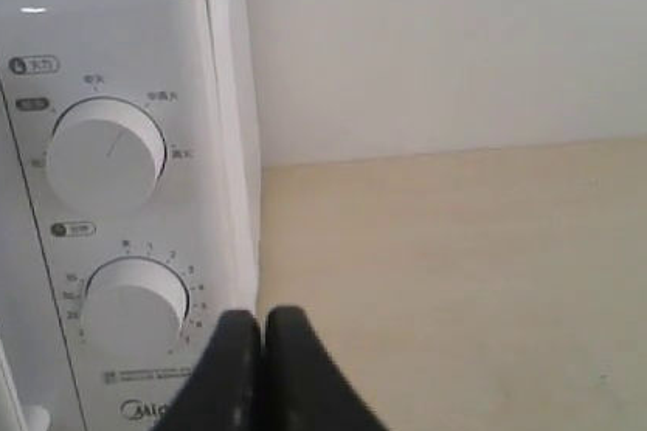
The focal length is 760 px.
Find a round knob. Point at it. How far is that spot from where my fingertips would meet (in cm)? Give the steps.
Where the fingertips would meet: pixel (259, 360), depth ≈ 12.0 cm
Round knob: pixel (104, 160), depth ≈ 29.2 cm
Forward = object depth − fingertip depth = 29.2 − 12.0 = 17.2 cm
Right of the fingertips ≈ -6.0 cm
Down from the fingertips ≈ -3.1 cm
Distance = √(forward² + right² + down²) = √(17.2² + (-6.0)² + (-3.1)²) = 18.5 cm
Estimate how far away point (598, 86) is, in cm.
63.7
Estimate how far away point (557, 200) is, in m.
0.588
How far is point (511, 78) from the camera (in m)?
0.634
